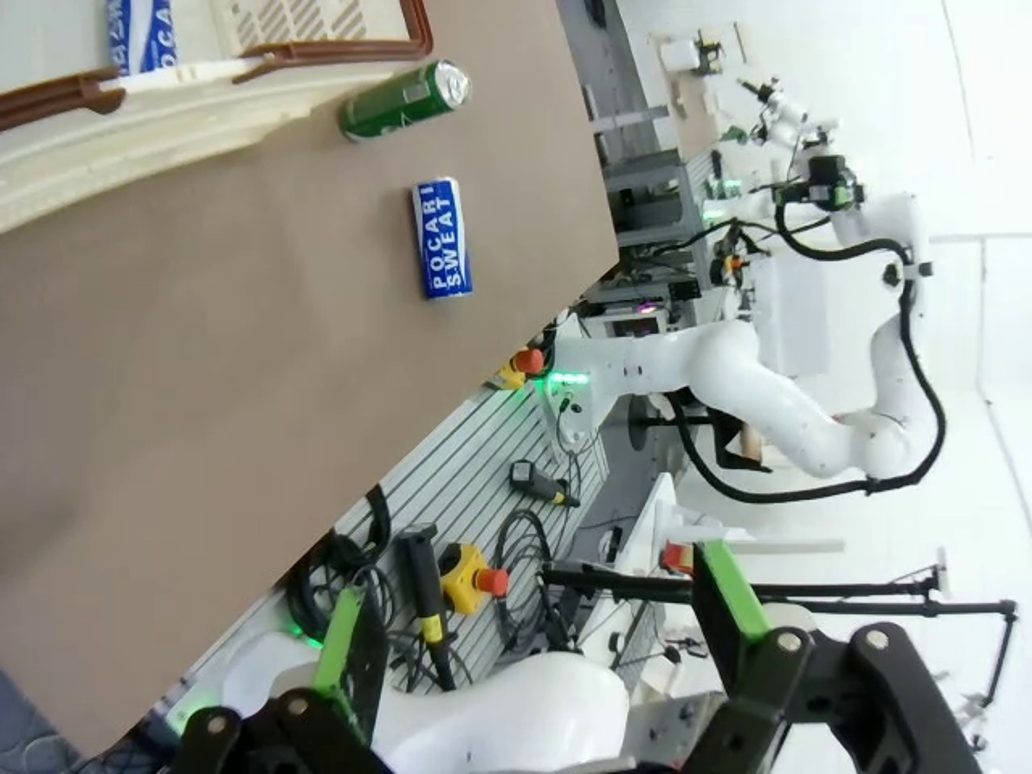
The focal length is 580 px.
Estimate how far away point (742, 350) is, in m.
0.962
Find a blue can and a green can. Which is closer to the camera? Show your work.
Blue can: pixel (436, 197), depth ≈ 60.5 cm
Green can: pixel (436, 89), depth ≈ 45.5 cm
Depths: 45.5 < 60.5
Closer to the camera: green can
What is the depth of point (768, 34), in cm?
350.6
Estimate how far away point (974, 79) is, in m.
2.751
